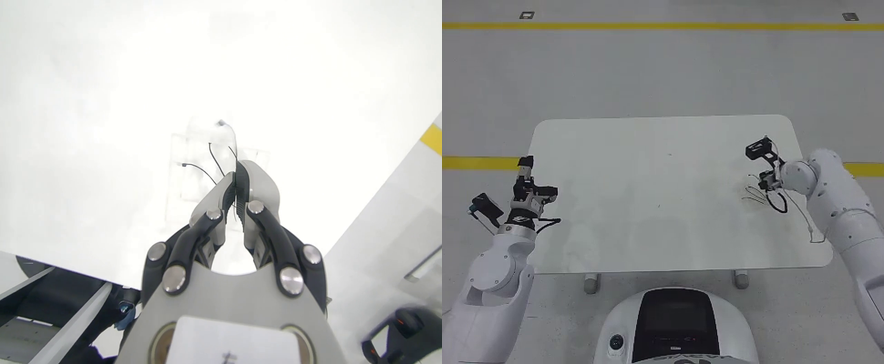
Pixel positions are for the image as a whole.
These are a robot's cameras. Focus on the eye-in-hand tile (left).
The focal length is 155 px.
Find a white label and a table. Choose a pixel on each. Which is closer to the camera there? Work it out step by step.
White label: pixel (234, 339), depth ~ 4.3 cm
Table: pixel (103, 102), depth ~ 16.3 cm
Compare the depths: 4.3 < 16.3
Closer to the camera: white label
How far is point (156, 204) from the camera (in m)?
0.201
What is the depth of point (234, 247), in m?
0.227
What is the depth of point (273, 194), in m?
0.098
